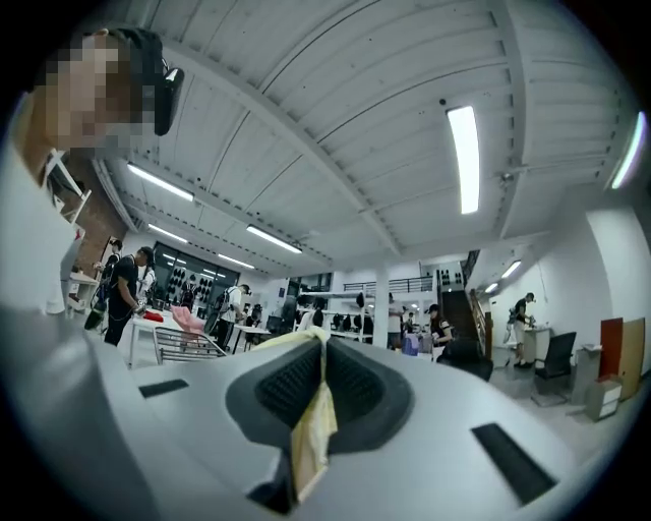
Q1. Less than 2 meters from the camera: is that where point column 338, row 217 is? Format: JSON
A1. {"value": false}

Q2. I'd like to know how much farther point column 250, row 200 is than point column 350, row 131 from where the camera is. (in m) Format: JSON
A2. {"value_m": 1.13}

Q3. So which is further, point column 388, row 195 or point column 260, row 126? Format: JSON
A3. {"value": "point column 388, row 195"}

